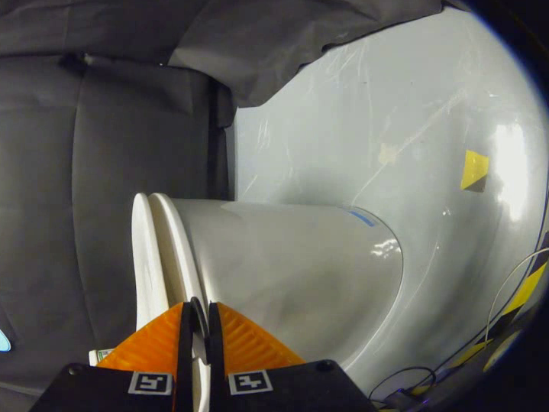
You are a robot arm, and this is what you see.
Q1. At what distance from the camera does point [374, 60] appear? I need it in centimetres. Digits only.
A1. 32.7

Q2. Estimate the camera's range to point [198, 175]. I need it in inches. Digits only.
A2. 27.9

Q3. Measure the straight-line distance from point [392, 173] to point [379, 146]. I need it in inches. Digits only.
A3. 2.0

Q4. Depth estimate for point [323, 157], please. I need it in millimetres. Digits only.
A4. 469

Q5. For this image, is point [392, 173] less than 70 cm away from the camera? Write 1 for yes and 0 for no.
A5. 1

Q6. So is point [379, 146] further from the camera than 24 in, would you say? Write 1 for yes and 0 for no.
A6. 0

